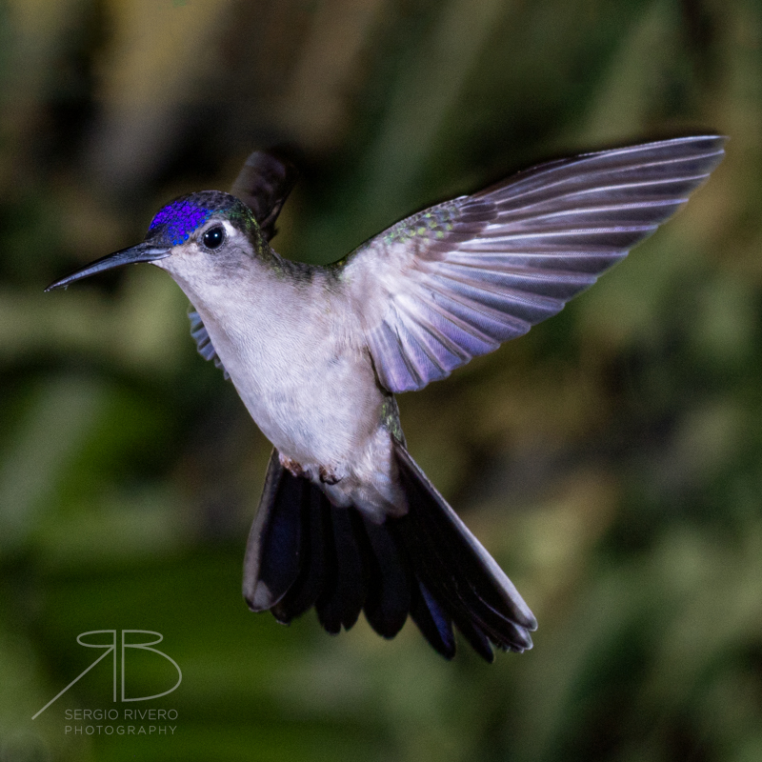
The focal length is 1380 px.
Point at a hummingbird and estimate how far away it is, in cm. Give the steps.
Pixel: (379, 353)
Edges: (250, 606), (589, 153)
Apparent size = sqrt((589 - 250)^2 + (606 - 153)^2) = 566 px
Actual size: about 11.8 cm
Depth = focal length * actual size / apparent size = 1380 * 11.8 / 566 = 28.8 cm
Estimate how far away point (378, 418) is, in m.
0.305
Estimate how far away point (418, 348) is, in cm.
29.1
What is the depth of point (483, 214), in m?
0.281
